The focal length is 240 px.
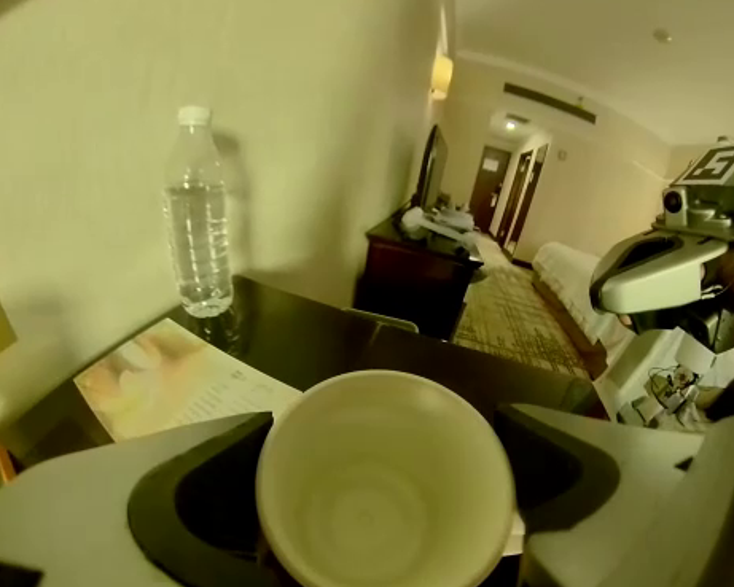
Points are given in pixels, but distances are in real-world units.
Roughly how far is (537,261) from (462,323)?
1.966 meters

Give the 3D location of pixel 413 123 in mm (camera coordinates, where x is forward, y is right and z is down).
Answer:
(1251, 264, -1028)

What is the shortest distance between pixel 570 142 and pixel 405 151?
3.234 m

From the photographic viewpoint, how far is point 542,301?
2381 mm

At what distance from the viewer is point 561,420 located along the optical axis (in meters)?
0.064

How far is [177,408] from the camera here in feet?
0.489

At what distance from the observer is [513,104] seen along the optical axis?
2576 millimetres

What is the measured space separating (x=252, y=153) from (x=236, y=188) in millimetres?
62

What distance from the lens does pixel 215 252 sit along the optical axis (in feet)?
0.822

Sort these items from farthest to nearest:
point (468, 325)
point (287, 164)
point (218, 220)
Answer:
point (468, 325) → point (287, 164) → point (218, 220)

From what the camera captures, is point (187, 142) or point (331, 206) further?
point (331, 206)

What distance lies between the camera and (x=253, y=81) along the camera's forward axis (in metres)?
0.266

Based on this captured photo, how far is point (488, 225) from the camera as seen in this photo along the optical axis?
13.655 ft

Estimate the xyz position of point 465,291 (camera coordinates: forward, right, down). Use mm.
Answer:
(998, 430, -7)

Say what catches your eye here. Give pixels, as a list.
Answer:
- cup [384, 490]
- water bottle [199, 213]

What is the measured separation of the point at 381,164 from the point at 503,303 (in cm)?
190.8

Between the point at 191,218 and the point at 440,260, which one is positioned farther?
the point at 440,260

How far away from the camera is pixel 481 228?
422.9 centimetres
